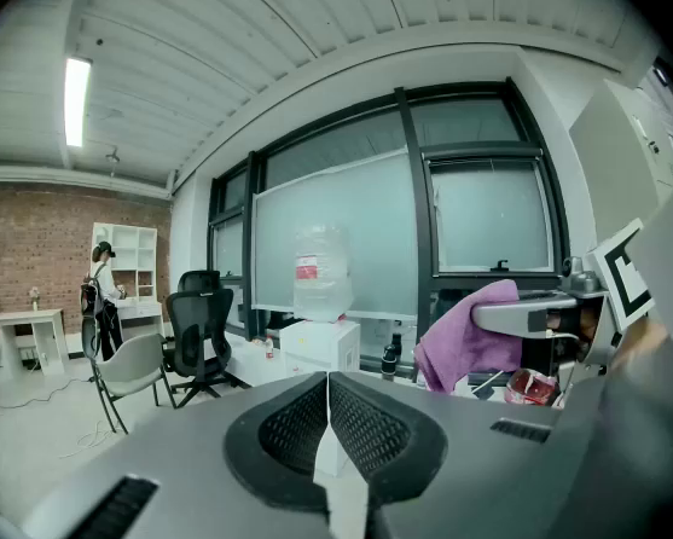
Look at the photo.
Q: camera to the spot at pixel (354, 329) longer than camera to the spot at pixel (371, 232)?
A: No.
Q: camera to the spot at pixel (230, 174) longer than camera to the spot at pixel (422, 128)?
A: Yes.
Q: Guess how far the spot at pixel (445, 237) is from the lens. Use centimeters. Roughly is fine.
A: 106 cm.
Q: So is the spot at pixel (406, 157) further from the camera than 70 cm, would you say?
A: Yes.
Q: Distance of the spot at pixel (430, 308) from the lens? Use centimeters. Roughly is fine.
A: 104 cm.
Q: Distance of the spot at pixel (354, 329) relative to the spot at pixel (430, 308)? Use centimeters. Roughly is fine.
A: 54 cm.
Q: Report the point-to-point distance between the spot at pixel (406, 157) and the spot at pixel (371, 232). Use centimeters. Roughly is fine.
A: 61 cm.
